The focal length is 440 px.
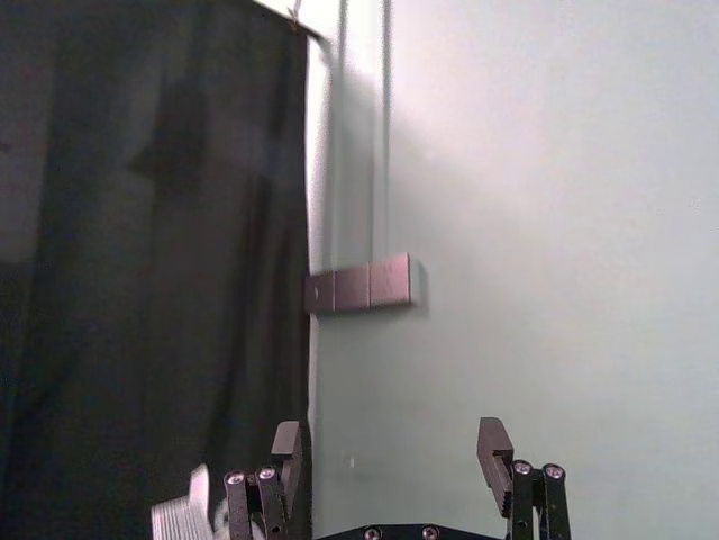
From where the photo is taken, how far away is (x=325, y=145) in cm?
108.3

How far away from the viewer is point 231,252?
91.4cm

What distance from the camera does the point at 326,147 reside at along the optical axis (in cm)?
107.8

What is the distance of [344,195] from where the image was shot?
3.317ft

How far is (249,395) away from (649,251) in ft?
2.391

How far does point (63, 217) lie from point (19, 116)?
0.173m

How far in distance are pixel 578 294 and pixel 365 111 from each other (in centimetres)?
62.7

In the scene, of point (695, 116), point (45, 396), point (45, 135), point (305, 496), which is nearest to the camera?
point (695, 116)

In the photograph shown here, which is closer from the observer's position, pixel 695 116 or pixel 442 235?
pixel 695 116

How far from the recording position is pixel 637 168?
25.59 inches

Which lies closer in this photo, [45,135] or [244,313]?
[45,135]

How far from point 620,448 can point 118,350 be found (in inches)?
31.19

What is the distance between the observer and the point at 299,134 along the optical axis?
108.2 cm

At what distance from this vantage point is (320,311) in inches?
36.37

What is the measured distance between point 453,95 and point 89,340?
806 millimetres

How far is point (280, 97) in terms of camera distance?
1.067 metres

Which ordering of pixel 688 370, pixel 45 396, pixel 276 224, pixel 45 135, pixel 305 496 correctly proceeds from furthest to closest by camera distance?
pixel 276 224
pixel 305 496
pixel 45 135
pixel 45 396
pixel 688 370

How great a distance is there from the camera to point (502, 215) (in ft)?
2.511

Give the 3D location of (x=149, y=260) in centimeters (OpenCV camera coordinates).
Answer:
(-38.6, -1.9, 81.6)

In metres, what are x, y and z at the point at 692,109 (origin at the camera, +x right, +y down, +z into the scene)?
(0.475, -0.229, 0.623)

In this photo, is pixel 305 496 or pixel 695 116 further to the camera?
pixel 305 496

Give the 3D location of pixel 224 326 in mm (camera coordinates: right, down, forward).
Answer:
(-266, 111, 875)

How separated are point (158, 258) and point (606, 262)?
0.761 meters
